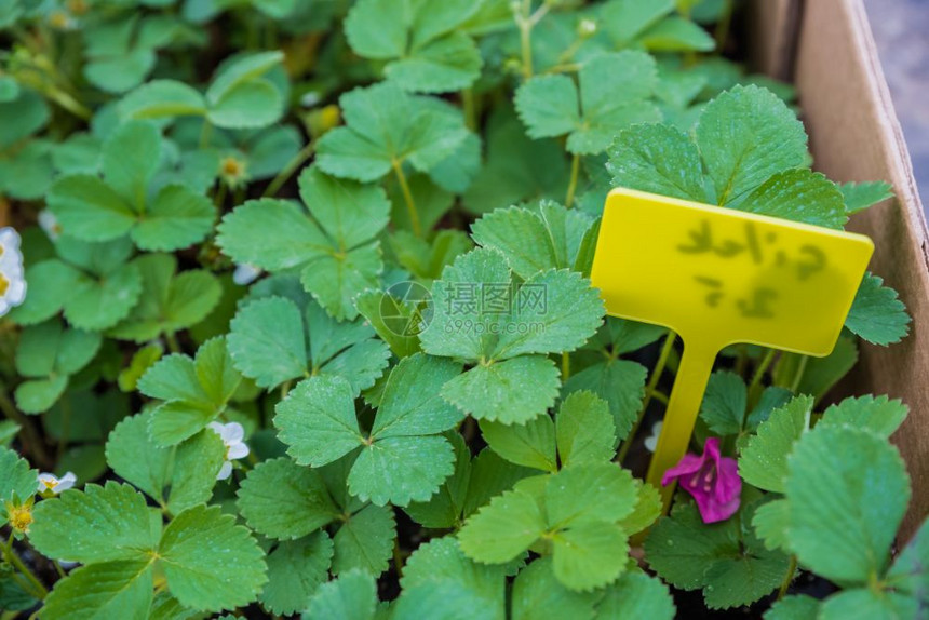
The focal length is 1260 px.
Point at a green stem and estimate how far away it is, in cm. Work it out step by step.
Location: (648, 392)
Edge pixels: (619, 462), (673, 333)
Span in pixels = sqrt((673 - 619)^2 + (462 - 333)^2) = 140 px
True span ≈ 5.8 cm
Distance from the camera = focal length * true span / span in pixels = 1260 * 5.8 / 140 = 52.2 cm
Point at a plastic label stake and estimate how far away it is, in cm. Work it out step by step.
Location: (721, 290)
Edge pixels: (602, 294), (859, 283)
Span in pixels = sqrt((859 - 602)^2 + (294 - 283)^2) = 257 px
True span ≈ 9.4 cm
Distance from the camera = focal length * true span / span in pixels = 1260 * 9.4 / 257 = 46.1 cm
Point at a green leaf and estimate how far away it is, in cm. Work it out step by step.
Location: (845, 502)
Edge pixels: (844, 581), (846, 427)
Span in pixels = sqrt((846 - 844)^2 + (581 - 427)^2) = 154 px
True span ≈ 5.0 cm
Distance from the camera = focal length * true span / span in pixels = 1260 * 5.0 / 154 = 40.9 cm
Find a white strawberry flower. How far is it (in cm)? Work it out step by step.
Location: (231, 445)
Edge pixels: (228, 476), (230, 422)
Span in pixels = sqrt((230 - 228)^2 + (476 - 422)^2) = 54 px
True span ≈ 2.2 cm
Distance from the camera = focal length * true span / span in pixels = 1260 * 2.2 / 54 = 51.3 cm
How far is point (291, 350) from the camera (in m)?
0.529
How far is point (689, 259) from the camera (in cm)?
45.8
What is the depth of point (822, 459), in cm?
40.9
